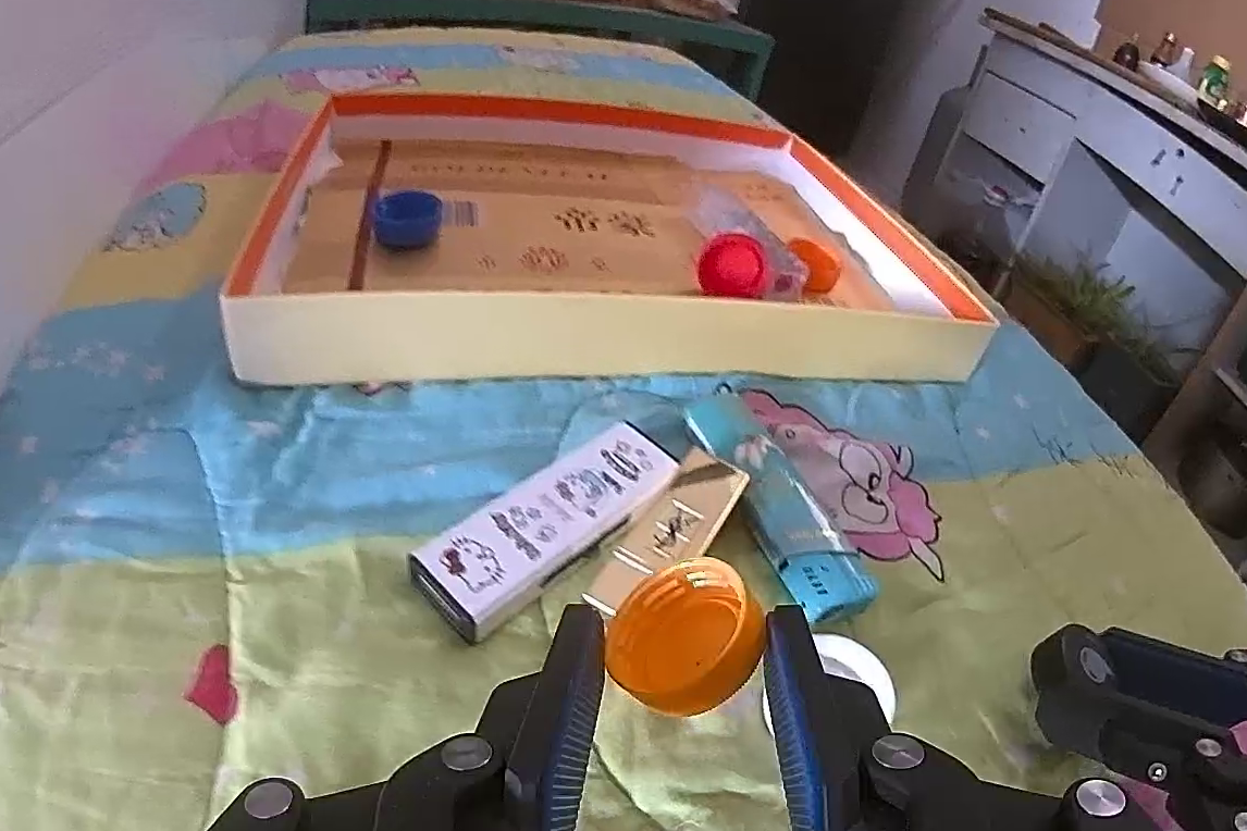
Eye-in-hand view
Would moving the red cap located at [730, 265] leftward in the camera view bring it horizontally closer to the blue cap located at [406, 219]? Yes.
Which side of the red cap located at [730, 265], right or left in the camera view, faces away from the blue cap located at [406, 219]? Right.
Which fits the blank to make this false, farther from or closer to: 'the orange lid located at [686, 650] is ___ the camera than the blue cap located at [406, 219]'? Farther from.
